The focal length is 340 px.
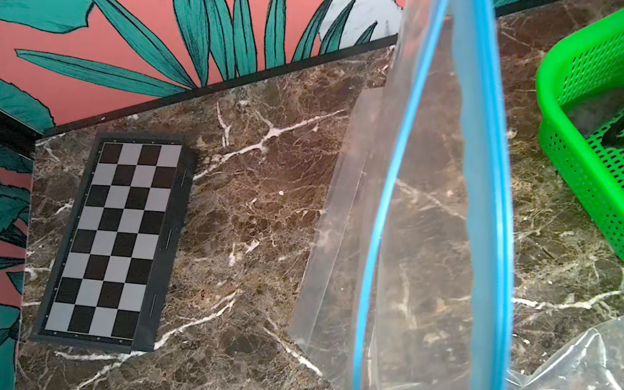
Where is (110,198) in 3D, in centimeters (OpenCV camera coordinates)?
(-24.5, 0.7, 45.8)

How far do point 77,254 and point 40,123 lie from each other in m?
0.27

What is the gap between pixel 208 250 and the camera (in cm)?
44.2

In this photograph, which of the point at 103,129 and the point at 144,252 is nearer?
the point at 144,252

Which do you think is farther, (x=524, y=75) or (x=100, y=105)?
(x=100, y=105)

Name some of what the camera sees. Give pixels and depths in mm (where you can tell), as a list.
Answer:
- chessboard (114,242): 434 mm
- empty zip-top bag (436,298)

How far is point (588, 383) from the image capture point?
28.8 centimetres

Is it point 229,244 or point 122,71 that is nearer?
point 229,244

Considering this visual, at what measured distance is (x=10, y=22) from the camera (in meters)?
0.46

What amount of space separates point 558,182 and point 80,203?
58.6 centimetres

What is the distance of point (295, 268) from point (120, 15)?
35.8 centimetres

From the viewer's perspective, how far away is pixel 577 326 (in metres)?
0.31

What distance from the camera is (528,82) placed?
16.46 inches

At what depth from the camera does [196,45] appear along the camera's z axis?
1.674 feet

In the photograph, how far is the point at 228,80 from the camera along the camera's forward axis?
0.53 metres

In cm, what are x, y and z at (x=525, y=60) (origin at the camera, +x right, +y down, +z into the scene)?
(28.7, -16.8, 43.1)

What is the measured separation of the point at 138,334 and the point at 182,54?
0.35 m

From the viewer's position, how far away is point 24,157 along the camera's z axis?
0.61 meters
